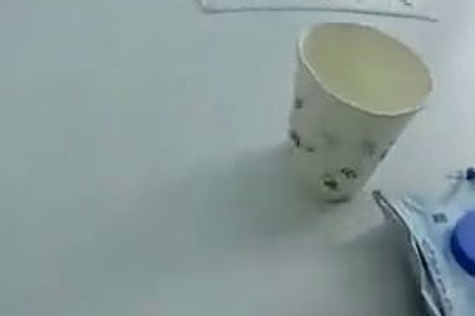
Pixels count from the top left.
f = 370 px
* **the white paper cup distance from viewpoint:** 18 centimeters
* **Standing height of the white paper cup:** 8 centimeters
